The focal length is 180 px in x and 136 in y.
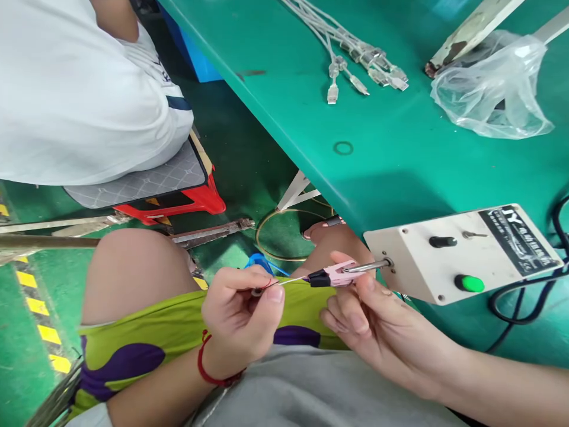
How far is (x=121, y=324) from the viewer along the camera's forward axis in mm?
260

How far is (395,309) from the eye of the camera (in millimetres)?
168

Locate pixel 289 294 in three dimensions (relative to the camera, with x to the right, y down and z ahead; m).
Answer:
(0.010, 0.237, 0.410)

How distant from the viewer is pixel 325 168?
0.840ft

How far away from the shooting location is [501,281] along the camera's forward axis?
17.4cm

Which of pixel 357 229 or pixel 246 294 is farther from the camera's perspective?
pixel 357 229

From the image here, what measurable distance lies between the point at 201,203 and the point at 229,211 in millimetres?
236

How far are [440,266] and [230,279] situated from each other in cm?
18.5

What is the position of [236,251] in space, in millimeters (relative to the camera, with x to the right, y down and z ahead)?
(-250, 262, 962)

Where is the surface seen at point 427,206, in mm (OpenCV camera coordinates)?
(202, -13, 263)

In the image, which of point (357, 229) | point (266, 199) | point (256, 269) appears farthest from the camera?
point (266, 199)

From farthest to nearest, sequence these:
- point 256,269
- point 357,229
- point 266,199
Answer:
point 266,199
point 357,229
point 256,269

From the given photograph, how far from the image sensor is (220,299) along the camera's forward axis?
0.150 meters

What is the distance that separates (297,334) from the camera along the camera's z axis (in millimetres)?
333

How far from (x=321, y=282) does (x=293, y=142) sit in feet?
0.778

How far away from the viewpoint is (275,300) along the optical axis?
6.04 inches

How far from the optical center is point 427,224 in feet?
0.592

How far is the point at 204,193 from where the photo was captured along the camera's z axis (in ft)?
2.655

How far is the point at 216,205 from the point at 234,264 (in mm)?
405

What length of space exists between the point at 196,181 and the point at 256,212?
541 mm

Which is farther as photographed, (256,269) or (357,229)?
(357,229)

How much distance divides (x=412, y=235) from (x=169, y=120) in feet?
1.670
